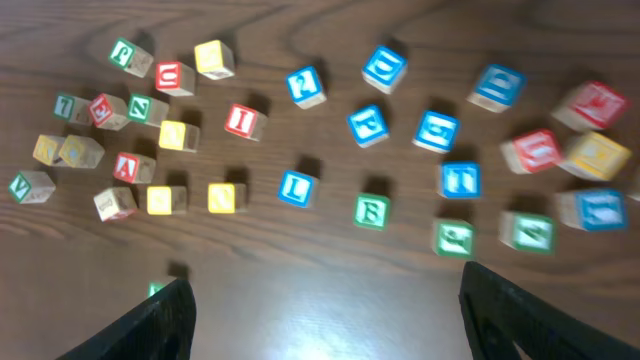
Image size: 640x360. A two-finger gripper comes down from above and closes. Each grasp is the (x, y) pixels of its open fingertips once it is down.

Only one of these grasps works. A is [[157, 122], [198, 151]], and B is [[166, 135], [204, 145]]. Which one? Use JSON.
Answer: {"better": "B", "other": "blocked"}

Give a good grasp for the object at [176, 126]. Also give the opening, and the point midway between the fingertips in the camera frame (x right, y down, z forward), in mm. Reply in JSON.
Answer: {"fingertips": [[184, 158], [196, 119]], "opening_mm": 47, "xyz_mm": [-147, -46, 376]}

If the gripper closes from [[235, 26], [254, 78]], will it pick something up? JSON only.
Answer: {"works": false, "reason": "slips"}

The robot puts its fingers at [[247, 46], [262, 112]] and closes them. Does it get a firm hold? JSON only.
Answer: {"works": false, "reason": "misses"}

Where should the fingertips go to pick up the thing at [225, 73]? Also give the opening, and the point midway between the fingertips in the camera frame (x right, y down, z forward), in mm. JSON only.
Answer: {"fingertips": [[214, 32], [226, 98]], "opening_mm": 79, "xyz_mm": [-110, -130, 369]}

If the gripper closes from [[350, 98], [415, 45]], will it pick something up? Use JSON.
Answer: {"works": true}

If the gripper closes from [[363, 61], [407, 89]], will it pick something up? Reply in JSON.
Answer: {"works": true}

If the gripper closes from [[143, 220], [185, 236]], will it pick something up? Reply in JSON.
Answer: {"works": false, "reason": "misses"}

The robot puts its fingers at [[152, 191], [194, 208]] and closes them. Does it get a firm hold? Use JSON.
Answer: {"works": true}

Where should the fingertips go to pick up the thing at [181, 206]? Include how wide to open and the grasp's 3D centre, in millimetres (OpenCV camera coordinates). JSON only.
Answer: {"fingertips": [[168, 175], [175, 222]], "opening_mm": 56, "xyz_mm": [-170, 25, 380]}

